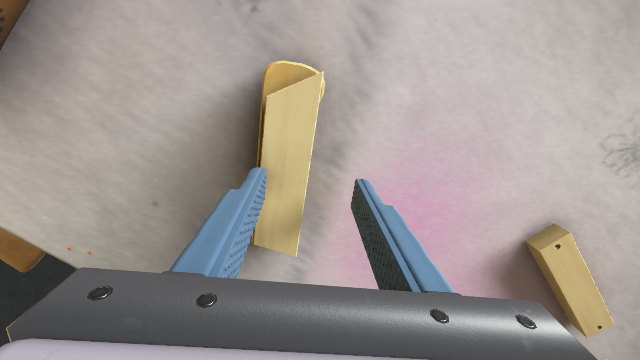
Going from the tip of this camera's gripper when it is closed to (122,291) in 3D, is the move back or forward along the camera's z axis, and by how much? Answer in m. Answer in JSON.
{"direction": "back", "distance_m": 0.142}

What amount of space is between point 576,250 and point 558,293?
65 mm

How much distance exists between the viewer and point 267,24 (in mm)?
221

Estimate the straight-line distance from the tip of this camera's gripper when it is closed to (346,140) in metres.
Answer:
0.07

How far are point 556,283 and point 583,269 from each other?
0.03 metres

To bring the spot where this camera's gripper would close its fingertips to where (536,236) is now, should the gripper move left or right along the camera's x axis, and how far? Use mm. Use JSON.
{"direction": "right", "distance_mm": 239}

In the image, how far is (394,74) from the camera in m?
0.24

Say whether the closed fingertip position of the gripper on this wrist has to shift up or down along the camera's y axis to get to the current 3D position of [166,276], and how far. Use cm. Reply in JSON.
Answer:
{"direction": "down", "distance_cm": 1.9}

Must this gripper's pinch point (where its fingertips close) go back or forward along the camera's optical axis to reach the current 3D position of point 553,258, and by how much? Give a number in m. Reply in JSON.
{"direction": "forward", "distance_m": 0.079}

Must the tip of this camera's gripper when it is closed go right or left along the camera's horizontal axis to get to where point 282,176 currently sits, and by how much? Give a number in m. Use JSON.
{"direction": "left", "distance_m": 0.021}

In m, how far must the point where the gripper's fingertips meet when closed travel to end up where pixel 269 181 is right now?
0.03

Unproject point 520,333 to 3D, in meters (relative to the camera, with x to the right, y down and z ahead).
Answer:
(0.050, 0.039, 0.070)

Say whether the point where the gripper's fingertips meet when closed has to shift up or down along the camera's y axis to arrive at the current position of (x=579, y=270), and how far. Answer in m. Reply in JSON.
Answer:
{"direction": "down", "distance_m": 0.089}

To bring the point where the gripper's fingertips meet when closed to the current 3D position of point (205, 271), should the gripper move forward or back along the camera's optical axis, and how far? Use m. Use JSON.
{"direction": "back", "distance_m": 0.117}

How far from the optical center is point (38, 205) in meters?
0.26

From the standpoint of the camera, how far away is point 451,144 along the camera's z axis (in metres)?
0.26

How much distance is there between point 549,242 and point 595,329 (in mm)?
148

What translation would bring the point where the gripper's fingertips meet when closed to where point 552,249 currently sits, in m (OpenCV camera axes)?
(0.244, 0.064, 0.075)

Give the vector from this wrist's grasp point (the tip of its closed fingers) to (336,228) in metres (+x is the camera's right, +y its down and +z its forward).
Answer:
(0.025, 0.044, 0.078)

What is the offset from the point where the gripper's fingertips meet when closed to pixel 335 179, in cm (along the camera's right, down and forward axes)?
(2.2, -0.7, 6.0)
